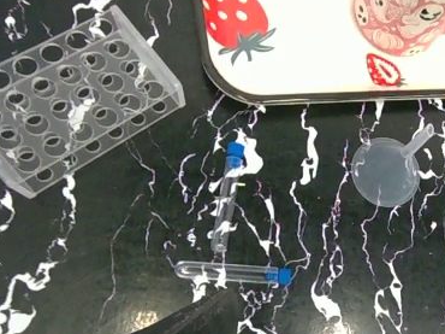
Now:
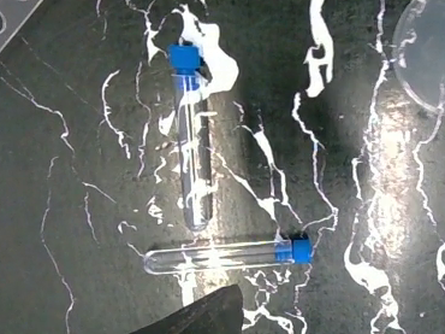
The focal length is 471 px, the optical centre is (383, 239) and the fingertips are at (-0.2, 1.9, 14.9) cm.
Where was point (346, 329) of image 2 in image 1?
out of view
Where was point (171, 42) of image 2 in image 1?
[229, 142]
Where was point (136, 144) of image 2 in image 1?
[192, 194]
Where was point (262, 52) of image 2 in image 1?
[278, 156]
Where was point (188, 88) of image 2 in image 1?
[232, 168]
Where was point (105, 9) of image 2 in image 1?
[197, 123]
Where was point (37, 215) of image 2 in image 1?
[115, 228]
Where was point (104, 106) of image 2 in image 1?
[180, 171]
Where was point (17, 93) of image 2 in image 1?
[133, 156]
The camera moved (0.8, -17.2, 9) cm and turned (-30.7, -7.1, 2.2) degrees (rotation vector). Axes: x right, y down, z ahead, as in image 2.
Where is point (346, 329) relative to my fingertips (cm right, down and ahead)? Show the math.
Match in image 1: out of view, so can't triangulate
Depth ≈ 28.3 cm
Right of the camera = (x − centre x) × depth / focal length = (346 − 383) × 28.3 / 471 = -2.2 cm
Down from the camera = (y − centre y) × depth / focal length = (329 − 239) × 28.3 / 471 = 5.4 cm
Offset = (right, down, depth) − fingertips = (-2.2, 5.4, 28.3) − (-0.2, 1.9, 14.9) = (-2.0, 3.5, 13.4) cm
Between the fingers? no
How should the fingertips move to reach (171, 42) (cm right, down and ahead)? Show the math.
Match in image 1: (229, 142)
Lens distortion: small
With the camera's turn undone = (229, 142) rotated by (30.7, 7.1, -2.2) degrees = (245, -171)
Disparity in y = -171 − 42 = -213 px
Pixels from centre = -171 − 239 = -410 px
Depth = (focal length × move down − pixels from centre × move ahead) / disparity = (471 × (-17.2) − (-410) × 9) / (-213) = (-8101.2 − (-3690)) / (-213) = -4411.2 / (-213) = 20.7 cm
Right of the camera = (x − centre x) × depth / focal length = (171 − 383) × 20.7 / 471 = -9.3 cm
Down from the camera = (y − centre y) × depth / focal length = (42 − 239) × 20.7 / 471 = -8.7 cm
Offset = (right, down, depth) − fingertips = (-9.3, -8.7, 20.7) − (-0.2, 1.9, 14.9) = (-9.1, -10.6, 5.8) cm
Between the fingers? no
